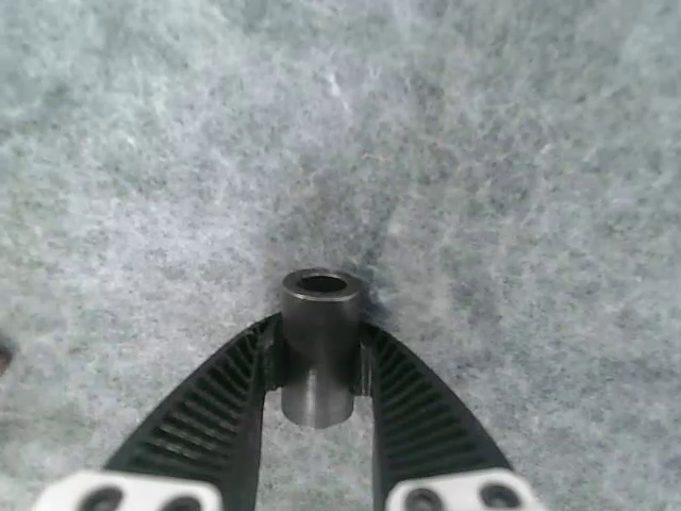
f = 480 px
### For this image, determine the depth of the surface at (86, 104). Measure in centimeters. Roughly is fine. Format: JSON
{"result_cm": 11}

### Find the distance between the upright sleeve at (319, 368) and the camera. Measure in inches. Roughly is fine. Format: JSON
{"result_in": 4}

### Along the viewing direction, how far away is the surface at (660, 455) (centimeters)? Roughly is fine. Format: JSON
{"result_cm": 13}

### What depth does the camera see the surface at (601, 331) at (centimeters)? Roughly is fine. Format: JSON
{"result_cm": 12}

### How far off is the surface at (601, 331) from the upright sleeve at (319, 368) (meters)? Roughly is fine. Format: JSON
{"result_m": 0.07}

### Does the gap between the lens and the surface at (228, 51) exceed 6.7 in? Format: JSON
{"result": false}

